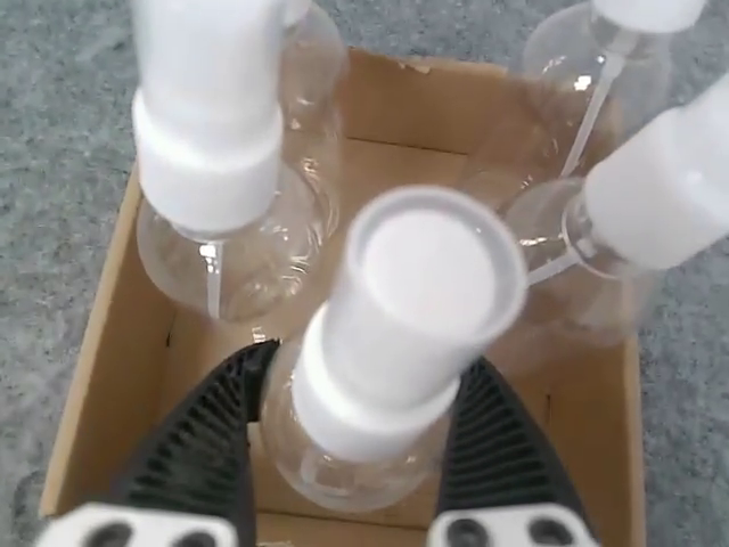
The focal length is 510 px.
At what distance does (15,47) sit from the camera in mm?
232

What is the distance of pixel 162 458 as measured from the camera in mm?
85

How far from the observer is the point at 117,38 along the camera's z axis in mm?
239

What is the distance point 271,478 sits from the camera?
177 mm

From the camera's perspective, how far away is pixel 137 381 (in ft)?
0.536

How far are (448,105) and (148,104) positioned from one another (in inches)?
5.90

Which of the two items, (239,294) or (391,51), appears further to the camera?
(391,51)

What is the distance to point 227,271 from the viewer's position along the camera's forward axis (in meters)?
0.106

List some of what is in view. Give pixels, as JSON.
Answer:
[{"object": "clear plastic bottle", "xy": [404, 298]}]

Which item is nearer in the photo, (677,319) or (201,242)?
(201,242)

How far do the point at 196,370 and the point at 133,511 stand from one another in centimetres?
11.9

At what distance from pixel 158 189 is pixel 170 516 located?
0.160 feet

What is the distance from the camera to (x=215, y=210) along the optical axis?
83mm

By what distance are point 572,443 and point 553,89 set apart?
0.112 m

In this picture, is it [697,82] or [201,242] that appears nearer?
[201,242]

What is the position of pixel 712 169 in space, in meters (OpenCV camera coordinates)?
(0.051, -0.016, 0.078)

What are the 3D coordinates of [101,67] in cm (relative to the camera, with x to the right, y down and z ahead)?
(-12.3, -9.3, 23.2)

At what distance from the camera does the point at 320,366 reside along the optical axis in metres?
0.087
